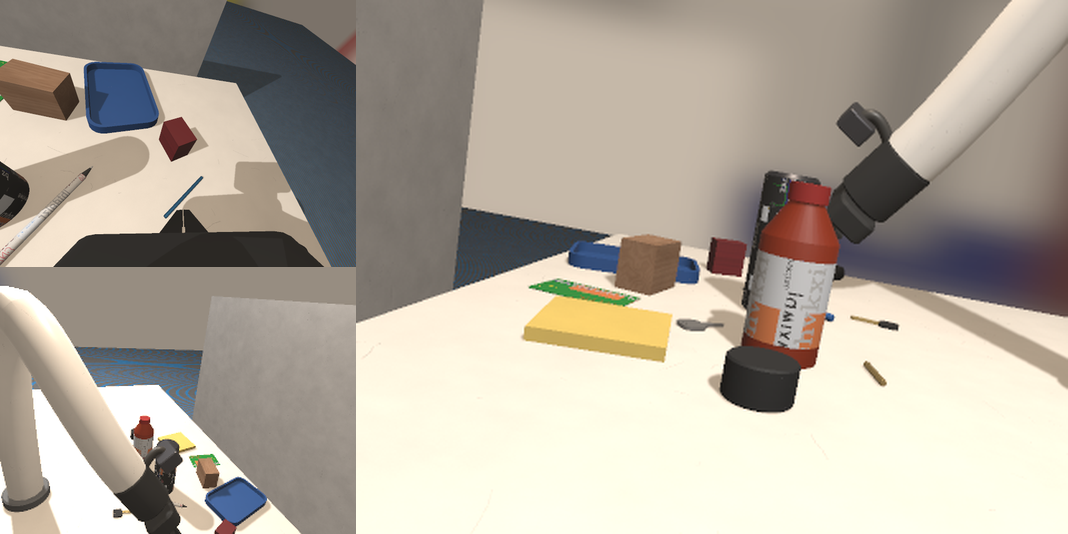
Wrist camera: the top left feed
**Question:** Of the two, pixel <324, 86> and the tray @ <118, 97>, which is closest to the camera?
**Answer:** the tray @ <118, 97>

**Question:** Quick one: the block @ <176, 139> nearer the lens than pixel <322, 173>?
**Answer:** yes

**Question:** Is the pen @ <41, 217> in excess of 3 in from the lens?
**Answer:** yes

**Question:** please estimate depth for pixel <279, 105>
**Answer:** 1533 mm

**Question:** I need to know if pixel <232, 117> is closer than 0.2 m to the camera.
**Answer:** no

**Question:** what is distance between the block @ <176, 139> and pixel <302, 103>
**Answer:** 2035 mm

